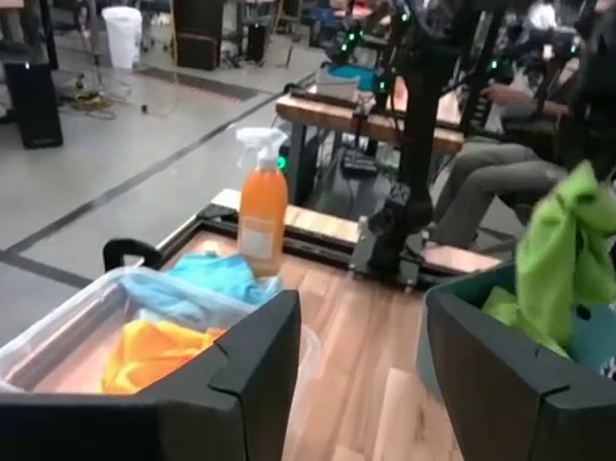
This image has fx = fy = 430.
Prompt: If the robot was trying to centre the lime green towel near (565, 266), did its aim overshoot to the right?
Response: no

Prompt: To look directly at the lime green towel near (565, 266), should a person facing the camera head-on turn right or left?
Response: left

